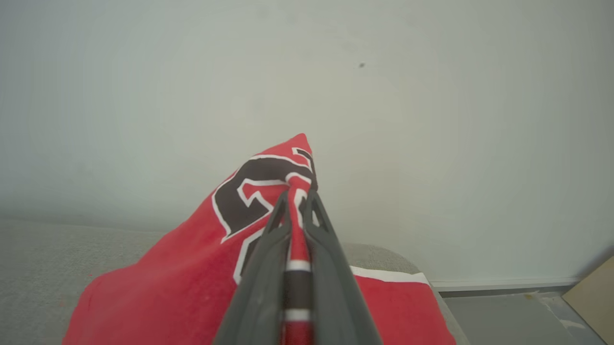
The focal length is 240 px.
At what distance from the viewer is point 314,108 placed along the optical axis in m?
0.338

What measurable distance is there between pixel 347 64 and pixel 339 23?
0.049 meters

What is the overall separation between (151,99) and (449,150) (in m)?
0.466

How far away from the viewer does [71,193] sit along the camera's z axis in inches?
14.67

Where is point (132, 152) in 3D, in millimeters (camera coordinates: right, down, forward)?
(-267, -59, 350)

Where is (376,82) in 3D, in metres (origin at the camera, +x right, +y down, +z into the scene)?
(0.097, -0.154, 0.327)

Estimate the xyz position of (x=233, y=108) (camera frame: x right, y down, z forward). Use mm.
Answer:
(-104, -117, 327)

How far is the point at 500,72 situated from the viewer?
0.342m

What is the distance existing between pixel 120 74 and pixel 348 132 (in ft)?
1.051

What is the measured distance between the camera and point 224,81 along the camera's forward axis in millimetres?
309

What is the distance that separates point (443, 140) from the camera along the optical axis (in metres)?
0.384

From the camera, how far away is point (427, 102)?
1.137ft

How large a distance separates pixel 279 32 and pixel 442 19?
21.1cm

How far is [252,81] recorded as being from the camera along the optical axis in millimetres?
312

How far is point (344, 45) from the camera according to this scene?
0.300 metres

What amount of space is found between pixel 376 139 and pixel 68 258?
41.1cm

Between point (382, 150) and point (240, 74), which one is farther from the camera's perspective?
point (382, 150)

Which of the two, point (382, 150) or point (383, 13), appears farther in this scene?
point (382, 150)

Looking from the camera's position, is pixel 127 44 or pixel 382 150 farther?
pixel 382 150

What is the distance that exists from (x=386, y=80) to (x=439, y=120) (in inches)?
4.37

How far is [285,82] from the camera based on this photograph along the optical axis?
316 mm
